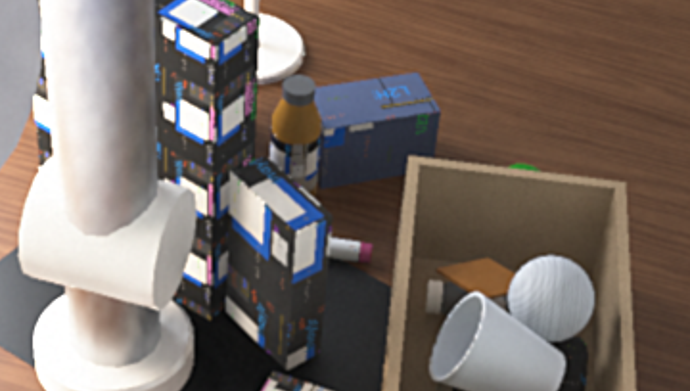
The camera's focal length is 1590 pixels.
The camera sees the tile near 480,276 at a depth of 1.38 meters.
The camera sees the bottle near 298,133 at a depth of 1.50 meters.
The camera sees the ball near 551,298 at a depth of 1.30 meters.
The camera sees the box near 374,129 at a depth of 1.56 meters.
